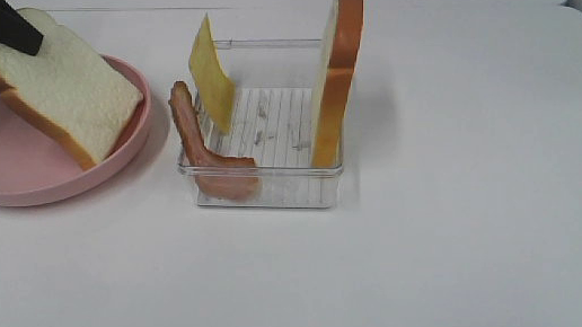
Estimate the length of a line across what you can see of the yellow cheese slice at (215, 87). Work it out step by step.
True size ~ 9.0 cm
Edges: (196, 36), (231, 127)
Size in pixels = sqrt((231 - 196)**2 + (127 - 36)**2) = 97 px
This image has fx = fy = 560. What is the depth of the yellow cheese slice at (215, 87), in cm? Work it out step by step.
Distance from the camera = focal length * true size / size in pixels = 560 * 9.0 / 97 = 52.0 cm
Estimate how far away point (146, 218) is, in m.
0.478
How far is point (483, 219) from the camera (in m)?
0.456
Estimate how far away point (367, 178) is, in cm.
49.4
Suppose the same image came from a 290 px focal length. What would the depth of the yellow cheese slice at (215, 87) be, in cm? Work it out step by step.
Distance from the camera = focal length * true size / size in pixels = 290 * 9.0 / 97 = 26.9 cm
